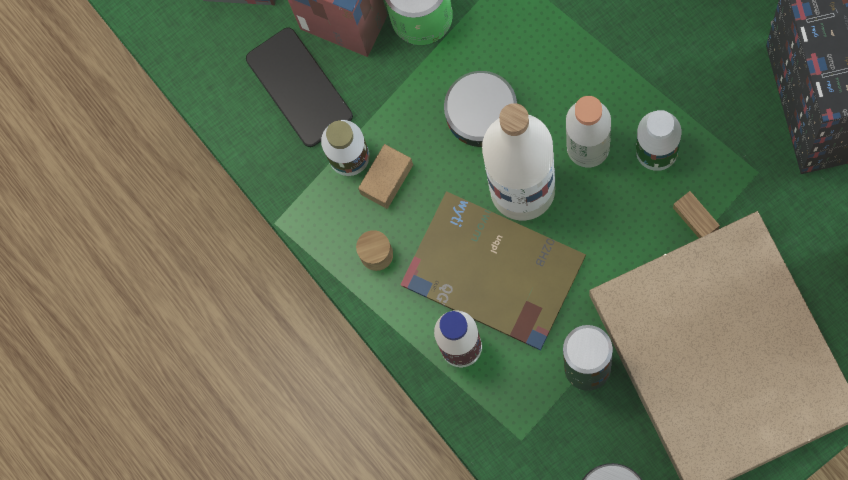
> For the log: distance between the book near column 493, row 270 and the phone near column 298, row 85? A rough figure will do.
0.3 m
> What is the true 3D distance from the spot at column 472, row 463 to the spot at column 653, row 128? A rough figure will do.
0.4 m
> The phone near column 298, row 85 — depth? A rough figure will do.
2.4 m
